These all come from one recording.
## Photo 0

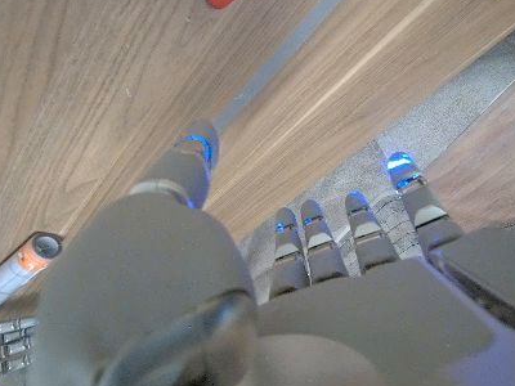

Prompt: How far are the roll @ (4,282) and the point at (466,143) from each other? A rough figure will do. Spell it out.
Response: seventy-one centimetres

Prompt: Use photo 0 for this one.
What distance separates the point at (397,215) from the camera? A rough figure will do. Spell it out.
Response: fifty centimetres

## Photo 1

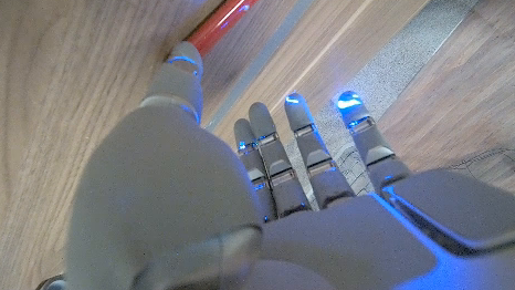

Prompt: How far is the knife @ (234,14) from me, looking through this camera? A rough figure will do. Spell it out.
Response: sixteen centimetres

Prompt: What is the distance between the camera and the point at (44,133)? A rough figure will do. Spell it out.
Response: fifteen centimetres

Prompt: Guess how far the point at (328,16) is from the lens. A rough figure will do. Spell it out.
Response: twenty-six centimetres

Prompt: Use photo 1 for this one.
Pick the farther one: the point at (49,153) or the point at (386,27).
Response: the point at (386,27)

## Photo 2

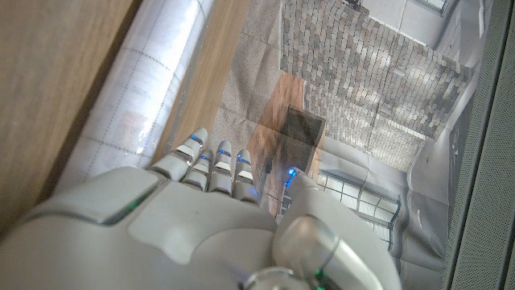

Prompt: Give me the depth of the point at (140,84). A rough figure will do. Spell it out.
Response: ten centimetres

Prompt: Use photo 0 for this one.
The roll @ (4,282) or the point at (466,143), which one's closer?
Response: the roll @ (4,282)

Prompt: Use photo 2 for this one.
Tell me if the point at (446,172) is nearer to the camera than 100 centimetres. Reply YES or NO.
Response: YES

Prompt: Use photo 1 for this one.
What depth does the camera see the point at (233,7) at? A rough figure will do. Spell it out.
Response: sixteen centimetres

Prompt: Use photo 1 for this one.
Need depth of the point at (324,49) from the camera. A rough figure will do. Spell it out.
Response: thirty-one centimetres

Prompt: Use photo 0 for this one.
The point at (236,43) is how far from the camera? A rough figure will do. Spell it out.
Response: twenty-seven centimetres

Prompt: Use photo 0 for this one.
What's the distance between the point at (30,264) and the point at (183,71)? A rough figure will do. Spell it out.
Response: thirty-two centimetres

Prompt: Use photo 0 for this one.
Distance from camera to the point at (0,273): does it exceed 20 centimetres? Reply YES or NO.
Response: YES

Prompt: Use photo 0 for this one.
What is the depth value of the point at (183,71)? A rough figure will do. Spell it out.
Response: twenty-eight centimetres

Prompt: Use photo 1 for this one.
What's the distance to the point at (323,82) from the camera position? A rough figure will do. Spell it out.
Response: thirty-nine centimetres

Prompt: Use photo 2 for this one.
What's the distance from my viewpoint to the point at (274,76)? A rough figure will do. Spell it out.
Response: fifty-three centimetres

